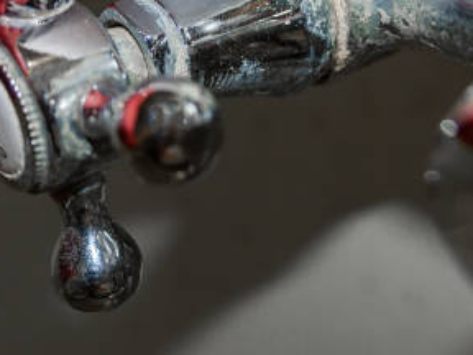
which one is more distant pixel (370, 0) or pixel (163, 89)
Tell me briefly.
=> Pixel (370, 0).
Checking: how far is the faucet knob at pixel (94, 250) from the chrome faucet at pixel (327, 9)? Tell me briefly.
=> I get 62 millimetres.
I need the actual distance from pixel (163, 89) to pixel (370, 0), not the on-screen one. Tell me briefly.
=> Estimated: 61 millimetres.
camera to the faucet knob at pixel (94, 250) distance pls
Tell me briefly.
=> Maybe 241 millimetres.
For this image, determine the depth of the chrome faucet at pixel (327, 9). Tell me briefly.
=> Estimated at 265 millimetres.
